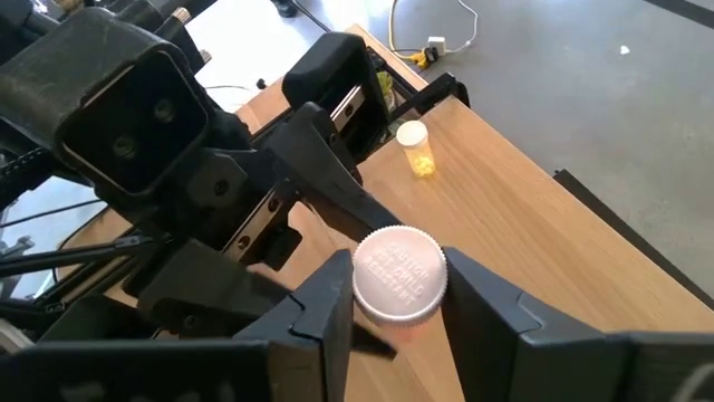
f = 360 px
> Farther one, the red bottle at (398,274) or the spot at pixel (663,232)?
the spot at pixel (663,232)
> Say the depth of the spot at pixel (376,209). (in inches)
5.7 inches
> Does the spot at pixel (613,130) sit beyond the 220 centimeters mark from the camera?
no
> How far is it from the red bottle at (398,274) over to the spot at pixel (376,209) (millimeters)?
53 millimeters
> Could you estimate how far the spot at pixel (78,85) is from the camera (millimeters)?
104 millimeters
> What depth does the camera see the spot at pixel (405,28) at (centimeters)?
190.0 centimeters
